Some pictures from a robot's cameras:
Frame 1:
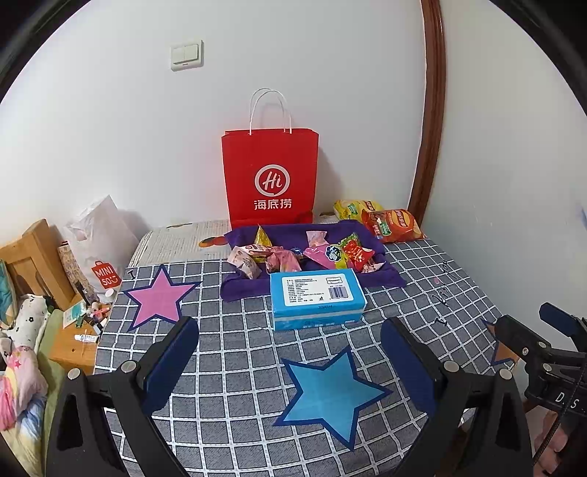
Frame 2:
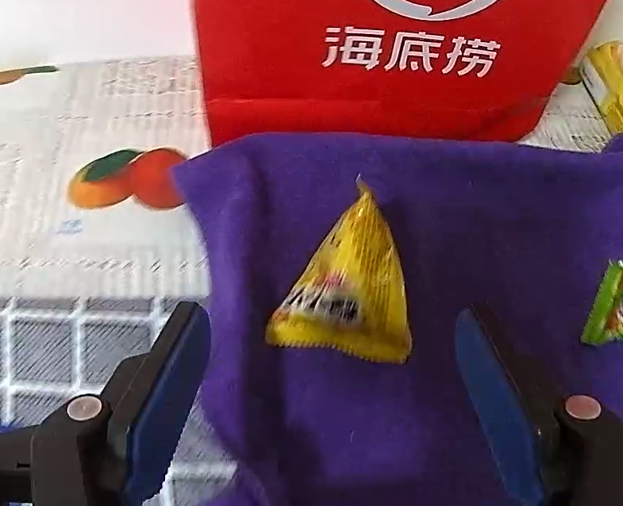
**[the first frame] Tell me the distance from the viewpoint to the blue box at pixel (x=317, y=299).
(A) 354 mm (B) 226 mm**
A

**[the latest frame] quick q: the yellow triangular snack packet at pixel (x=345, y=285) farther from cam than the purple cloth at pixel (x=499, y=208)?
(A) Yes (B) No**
B

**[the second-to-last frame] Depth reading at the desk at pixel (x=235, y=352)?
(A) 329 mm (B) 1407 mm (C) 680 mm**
A

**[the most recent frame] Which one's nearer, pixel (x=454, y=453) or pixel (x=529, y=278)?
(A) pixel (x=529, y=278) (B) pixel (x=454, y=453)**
B

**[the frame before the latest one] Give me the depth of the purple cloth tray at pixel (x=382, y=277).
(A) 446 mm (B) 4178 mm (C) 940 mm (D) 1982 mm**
A

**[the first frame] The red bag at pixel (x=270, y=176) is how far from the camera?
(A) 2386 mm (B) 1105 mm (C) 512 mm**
C

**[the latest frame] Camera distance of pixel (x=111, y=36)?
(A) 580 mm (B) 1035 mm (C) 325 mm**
C

